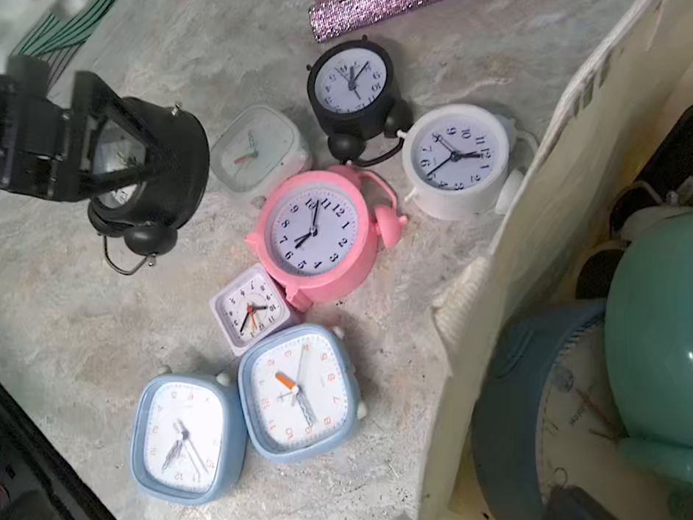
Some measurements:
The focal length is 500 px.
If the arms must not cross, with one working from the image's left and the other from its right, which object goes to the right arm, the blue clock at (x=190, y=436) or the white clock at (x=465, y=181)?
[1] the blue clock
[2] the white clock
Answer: 2
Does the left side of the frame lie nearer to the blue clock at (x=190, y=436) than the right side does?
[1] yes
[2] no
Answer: 1
